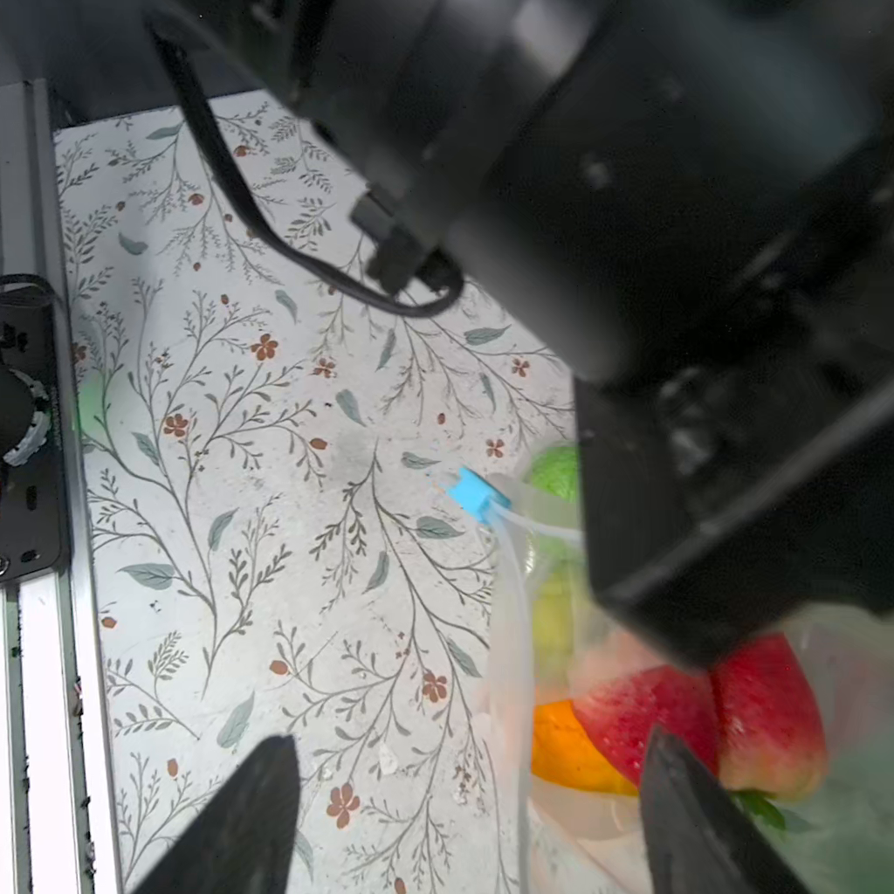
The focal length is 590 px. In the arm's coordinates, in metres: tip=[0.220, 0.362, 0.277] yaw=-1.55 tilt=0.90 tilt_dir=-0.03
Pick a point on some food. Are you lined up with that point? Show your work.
Food: pixel (571, 761)
Spot straight below the gripper: (437, 738)
Offset right in the picture ≈ 0.053 m
Offset up in the picture ≈ -0.007 m
Picture right, in the arm's axes = (cos(yaw), sin(yaw)) = (cos(-1.55), sin(-1.55)) = (0.021, -1.000)
Picture up, in the arm's axes = (-sin(yaw), cos(yaw)) = (1.000, 0.021)
Move = offset right × picture right + offset up × picture up = 0.053 × (0.021, -1.000) + (-0.007) × (1.000, 0.021) = (-0.006, -0.053) m
Goal = tip + move = (0.220, 0.362) + (-0.006, -0.053) = (0.214, 0.309) m
Length of the move = √((-0.006)² + (-0.053)²) = 0.053 m
Lined up (within 0.02 m)? 0.053 ≥ 0.02, so no
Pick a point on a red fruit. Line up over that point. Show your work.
Red fruit: pixel (763, 696)
Spot straight below the gripper: (437, 738)
Offset right in the picture ≈ 0.132 m
Offset up in the picture ≈ 0.015 m
Picture right, in the arm's axes = (cos(yaw), sin(yaw)) = (cos(-1.55), sin(-1.55)) = (0.021, -1.000)
Picture up, in the arm's axes = (-sin(yaw), cos(yaw)) = (1.000, 0.021)
Move = offset right × picture right + offset up × picture up = 0.132 × (0.021, -1.000) + 0.015 × (1.000, 0.021) = (0.018, -0.132) m
Goal = tip + move = (0.220, 0.362) + (0.018, -0.132) = (0.238, 0.230) m
Length of the move = √(0.018² + (-0.132)²) = 0.133 m
Lined up before the move (within 0.02 m)? 0.133 ≥ 0.02, so no
